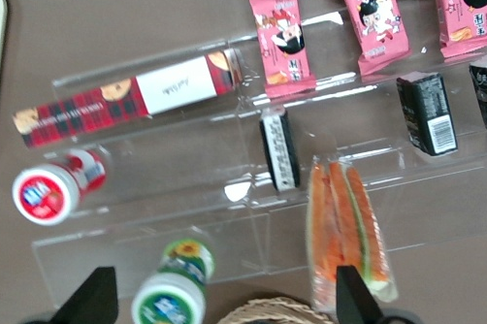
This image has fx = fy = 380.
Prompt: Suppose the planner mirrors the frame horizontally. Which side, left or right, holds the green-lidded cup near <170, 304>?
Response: right

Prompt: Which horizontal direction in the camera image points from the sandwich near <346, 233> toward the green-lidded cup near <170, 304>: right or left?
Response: left

